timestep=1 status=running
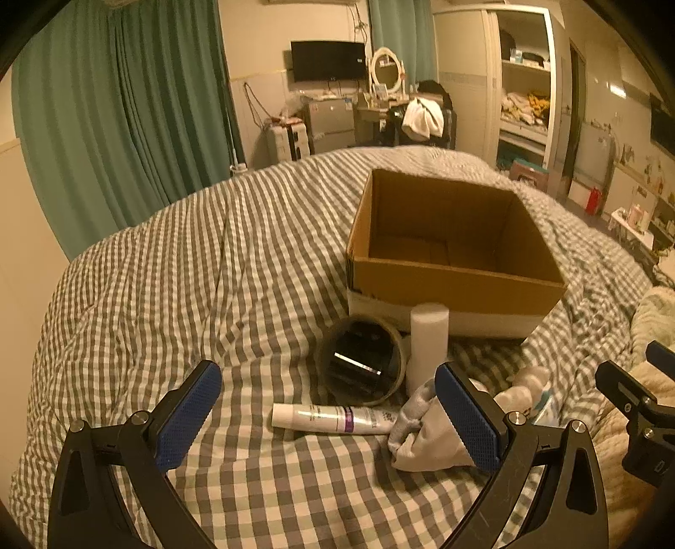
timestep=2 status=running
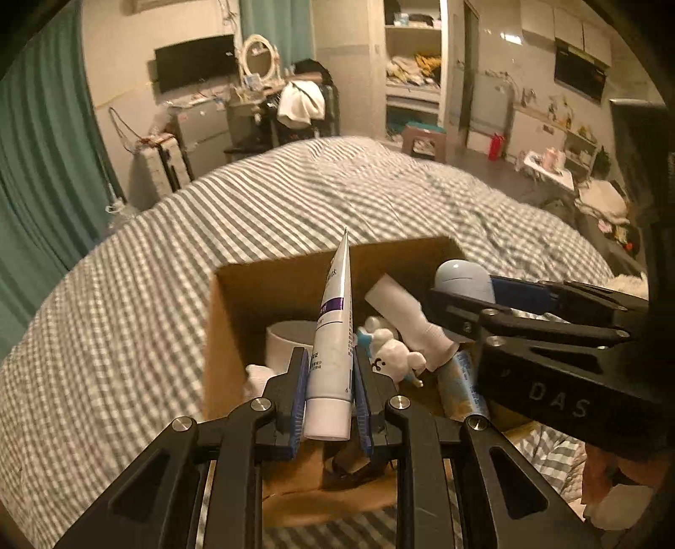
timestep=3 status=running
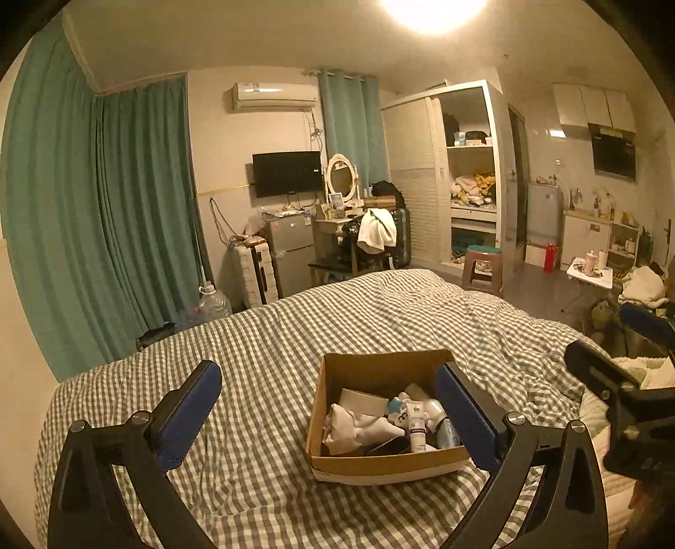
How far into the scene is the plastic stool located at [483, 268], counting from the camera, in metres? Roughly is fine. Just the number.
2.06
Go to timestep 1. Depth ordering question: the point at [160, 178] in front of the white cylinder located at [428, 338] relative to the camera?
No.
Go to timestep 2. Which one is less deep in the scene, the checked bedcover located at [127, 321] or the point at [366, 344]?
point at [366, 344]
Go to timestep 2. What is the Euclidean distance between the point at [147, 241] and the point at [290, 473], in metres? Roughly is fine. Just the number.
0.45
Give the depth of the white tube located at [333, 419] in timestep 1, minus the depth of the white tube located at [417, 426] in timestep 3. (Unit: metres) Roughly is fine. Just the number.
-0.14
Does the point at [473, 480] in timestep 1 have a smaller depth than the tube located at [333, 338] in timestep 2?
No.
